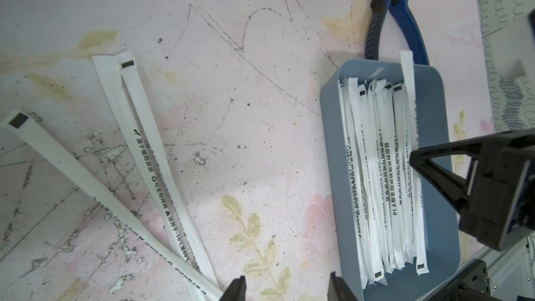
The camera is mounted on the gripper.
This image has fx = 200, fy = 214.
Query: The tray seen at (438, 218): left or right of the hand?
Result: right
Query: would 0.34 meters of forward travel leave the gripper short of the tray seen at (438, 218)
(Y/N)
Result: N
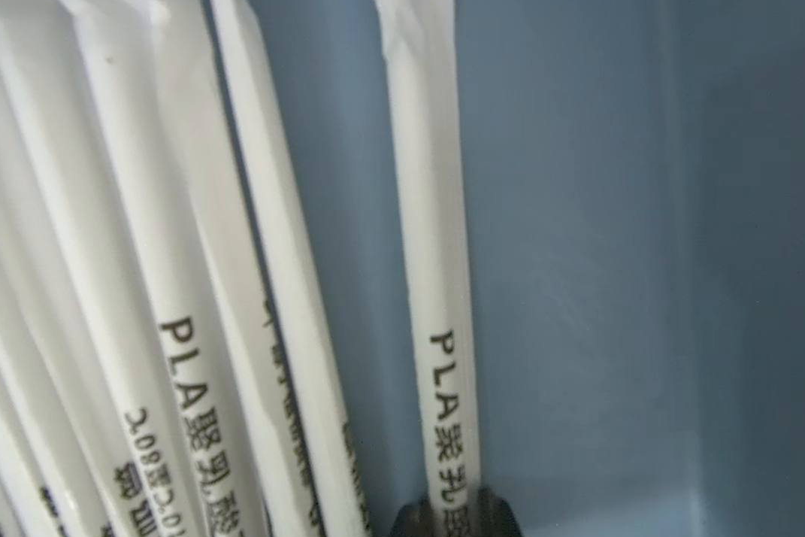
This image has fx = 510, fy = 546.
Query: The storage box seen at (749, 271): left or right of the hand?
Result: right
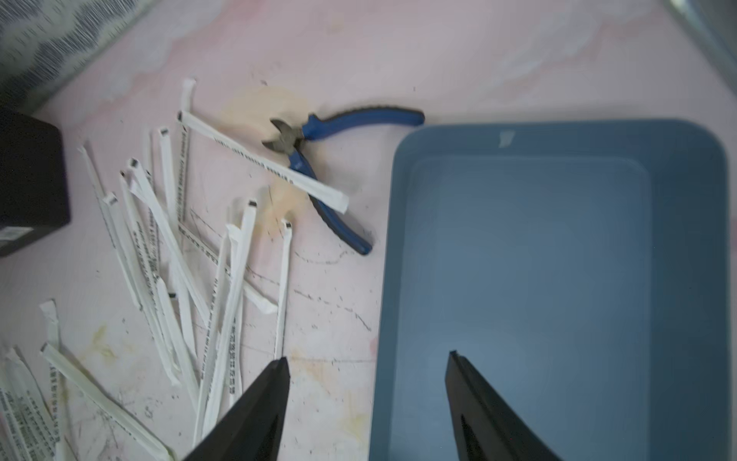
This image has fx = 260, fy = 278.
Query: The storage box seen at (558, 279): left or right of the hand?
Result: right
